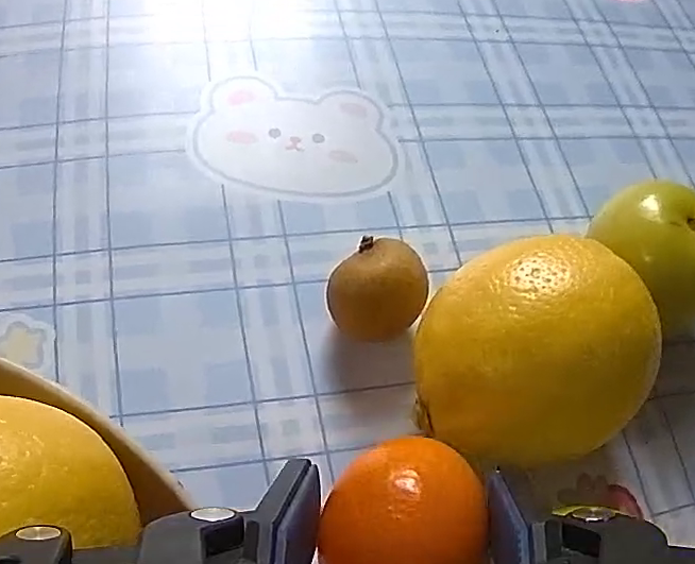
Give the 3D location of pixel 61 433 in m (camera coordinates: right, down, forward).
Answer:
(-0.047, 0.025, 0.123)

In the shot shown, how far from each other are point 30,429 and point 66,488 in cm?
1.1

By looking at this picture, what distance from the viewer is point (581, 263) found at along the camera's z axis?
0.535 feet

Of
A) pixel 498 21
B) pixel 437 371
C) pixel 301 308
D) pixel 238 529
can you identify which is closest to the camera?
pixel 238 529

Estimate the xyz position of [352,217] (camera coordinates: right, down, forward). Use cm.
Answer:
(0.1, -1.8, 22.2)

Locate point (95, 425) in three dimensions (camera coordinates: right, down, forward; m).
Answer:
(-0.050, 0.028, 0.150)

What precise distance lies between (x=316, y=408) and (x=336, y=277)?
3.2 cm

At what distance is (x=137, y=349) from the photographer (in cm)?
19.1

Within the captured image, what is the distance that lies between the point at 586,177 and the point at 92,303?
0.503ft

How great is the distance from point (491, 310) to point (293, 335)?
5.9 cm

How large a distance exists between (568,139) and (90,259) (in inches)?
6.03

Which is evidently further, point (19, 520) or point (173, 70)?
point (173, 70)

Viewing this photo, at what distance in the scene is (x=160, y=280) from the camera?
0.662 feet

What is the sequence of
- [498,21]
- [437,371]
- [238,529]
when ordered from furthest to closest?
[498,21] → [437,371] → [238,529]

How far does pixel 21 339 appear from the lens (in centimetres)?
18.7

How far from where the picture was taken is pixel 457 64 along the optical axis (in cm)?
26.2

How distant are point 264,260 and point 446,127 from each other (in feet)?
0.251

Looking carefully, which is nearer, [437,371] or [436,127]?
[437,371]

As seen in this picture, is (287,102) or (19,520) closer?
(19,520)

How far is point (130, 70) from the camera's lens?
23.8cm

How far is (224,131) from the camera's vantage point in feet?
0.759

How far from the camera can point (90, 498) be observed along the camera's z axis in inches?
4.74

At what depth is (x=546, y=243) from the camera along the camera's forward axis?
17.1cm
